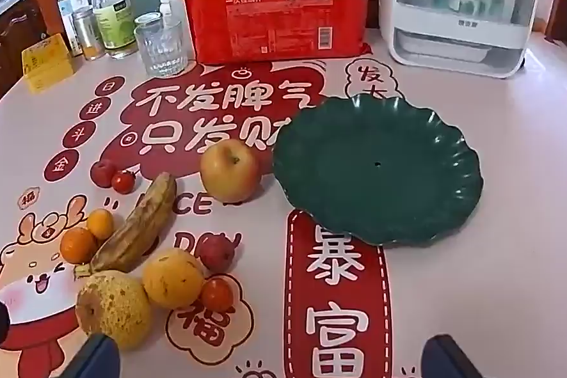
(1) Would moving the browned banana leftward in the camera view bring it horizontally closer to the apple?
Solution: no
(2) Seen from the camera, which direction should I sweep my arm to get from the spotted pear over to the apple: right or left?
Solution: right
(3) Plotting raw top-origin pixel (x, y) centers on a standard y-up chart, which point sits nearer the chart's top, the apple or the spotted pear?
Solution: the spotted pear
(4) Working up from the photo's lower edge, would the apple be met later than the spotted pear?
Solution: yes
